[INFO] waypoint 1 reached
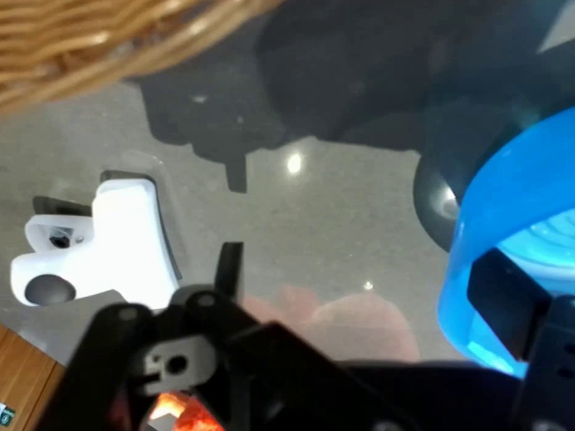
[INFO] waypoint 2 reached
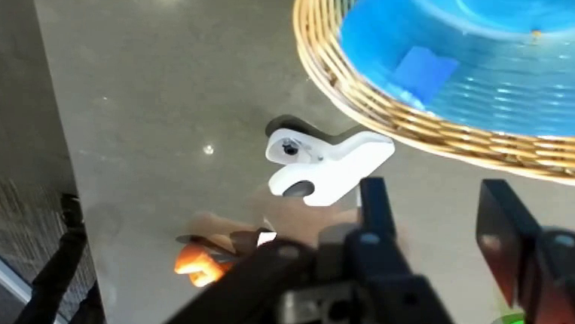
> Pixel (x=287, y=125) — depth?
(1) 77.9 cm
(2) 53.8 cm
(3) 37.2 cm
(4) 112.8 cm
3
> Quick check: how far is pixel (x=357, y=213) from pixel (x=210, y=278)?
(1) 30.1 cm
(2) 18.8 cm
2
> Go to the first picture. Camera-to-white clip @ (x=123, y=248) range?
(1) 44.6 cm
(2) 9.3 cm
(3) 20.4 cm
3
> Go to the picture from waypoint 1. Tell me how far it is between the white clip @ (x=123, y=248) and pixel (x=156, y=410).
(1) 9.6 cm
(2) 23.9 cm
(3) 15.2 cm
2
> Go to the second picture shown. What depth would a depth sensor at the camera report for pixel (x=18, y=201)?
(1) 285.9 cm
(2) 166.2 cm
1
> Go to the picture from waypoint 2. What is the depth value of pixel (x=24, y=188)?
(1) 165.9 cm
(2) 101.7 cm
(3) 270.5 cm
3
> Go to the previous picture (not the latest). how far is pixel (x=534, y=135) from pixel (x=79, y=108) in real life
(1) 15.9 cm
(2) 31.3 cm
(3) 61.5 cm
1
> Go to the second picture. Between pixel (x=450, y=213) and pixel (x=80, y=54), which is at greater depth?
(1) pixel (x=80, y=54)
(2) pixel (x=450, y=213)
2
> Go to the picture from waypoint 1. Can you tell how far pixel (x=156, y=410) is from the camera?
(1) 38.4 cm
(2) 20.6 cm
1
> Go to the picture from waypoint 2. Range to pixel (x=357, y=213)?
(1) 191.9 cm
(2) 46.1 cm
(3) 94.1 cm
2
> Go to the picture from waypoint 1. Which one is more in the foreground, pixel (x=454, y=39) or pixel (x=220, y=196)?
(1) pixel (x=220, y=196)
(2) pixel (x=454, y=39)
2
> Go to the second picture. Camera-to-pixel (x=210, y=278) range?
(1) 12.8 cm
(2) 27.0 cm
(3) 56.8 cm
3
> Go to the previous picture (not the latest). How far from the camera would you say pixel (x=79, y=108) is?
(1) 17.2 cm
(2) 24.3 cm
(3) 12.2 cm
1
